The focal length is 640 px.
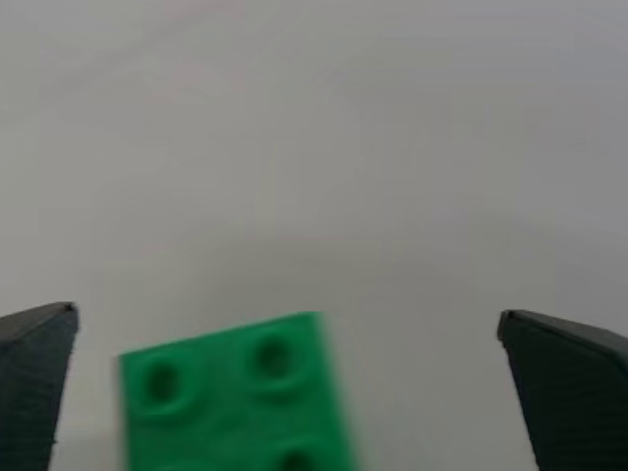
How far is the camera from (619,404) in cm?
7.3

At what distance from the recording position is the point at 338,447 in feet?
0.298

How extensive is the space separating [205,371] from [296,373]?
0.047ft

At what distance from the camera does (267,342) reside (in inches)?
4.02

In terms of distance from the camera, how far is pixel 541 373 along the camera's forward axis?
9.1 cm

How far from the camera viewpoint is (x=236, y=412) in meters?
0.094

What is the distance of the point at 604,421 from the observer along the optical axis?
0.076m

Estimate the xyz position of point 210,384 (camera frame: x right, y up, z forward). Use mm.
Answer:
(-16, -23, 97)

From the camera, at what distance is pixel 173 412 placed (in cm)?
9.4

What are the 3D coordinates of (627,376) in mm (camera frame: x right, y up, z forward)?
(34, -16, 72)

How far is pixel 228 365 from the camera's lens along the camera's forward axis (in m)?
0.099

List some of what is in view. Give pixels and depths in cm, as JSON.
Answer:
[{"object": "green cube", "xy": [244, 442], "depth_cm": 9.1}]
